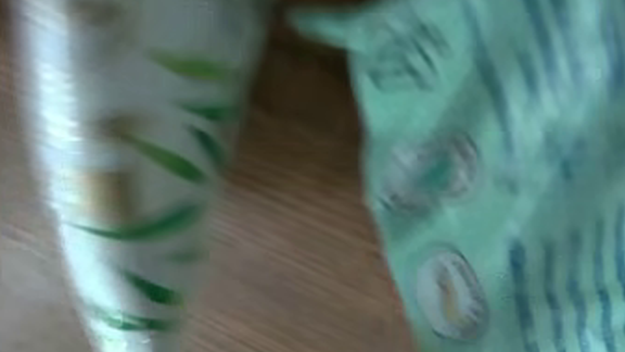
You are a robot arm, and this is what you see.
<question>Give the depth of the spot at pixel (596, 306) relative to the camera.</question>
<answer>11.2 cm.</answer>
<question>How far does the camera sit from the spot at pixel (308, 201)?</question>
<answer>12.5 cm.</answer>
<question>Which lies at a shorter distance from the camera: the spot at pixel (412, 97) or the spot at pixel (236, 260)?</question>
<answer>The spot at pixel (412, 97).</answer>
